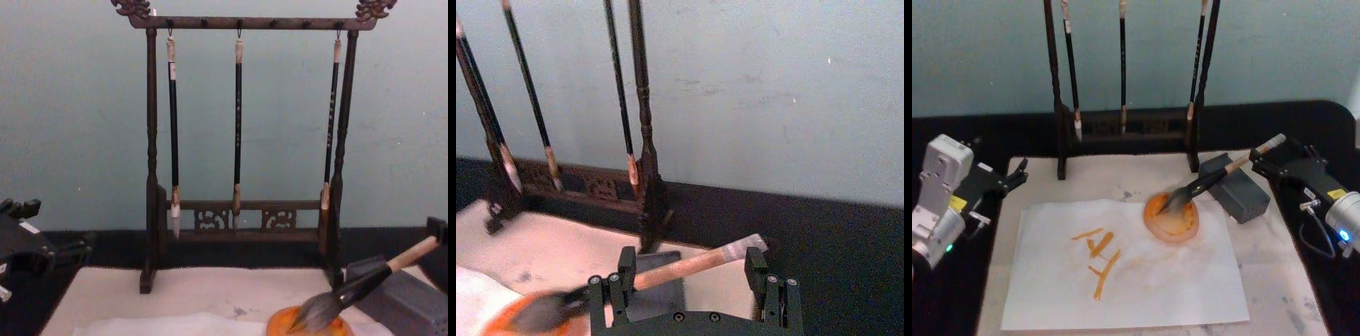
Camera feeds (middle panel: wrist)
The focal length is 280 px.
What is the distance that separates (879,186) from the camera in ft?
1.321

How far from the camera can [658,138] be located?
0.491 meters

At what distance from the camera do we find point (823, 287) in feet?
0.972

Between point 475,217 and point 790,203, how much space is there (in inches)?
20.15

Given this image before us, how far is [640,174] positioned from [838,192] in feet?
1.029

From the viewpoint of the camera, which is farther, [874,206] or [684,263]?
[874,206]

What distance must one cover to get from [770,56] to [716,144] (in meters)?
0.155

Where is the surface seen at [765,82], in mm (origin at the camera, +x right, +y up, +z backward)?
(123, 121, -389)

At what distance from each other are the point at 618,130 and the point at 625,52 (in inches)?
5.50

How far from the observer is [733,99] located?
0.415m

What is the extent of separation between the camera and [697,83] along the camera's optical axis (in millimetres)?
422

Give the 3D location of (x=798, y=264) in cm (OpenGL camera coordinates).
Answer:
(14.2, -11.4, -32.3)

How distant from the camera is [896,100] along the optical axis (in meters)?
0.348

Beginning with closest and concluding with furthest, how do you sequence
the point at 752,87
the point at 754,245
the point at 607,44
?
the point at 754,245 → the point at 752,87 → the point at 607,44

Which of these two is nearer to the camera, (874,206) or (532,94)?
(532,94)

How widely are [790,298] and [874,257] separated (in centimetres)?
27.6

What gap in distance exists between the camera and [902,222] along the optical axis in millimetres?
370

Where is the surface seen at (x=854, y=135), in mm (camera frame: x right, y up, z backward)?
(246, 46, -383)

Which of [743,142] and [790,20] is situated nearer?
[790,20]

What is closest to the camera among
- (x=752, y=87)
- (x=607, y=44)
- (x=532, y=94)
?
(x=532, y=94)

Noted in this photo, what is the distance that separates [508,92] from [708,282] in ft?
1.771

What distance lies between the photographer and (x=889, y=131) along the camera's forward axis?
366mm

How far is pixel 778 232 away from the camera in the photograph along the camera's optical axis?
37.4 cm
